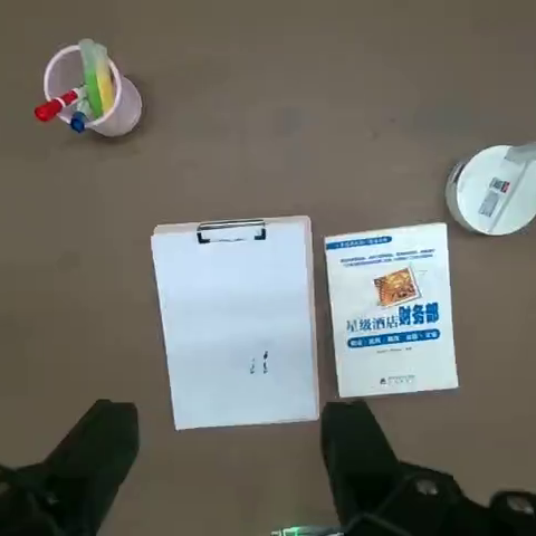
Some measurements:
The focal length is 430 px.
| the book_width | 17.1 cm. |
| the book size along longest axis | 24.4 cm. |
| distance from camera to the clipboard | 62.8 cm. |
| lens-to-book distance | 61.3 cm. |
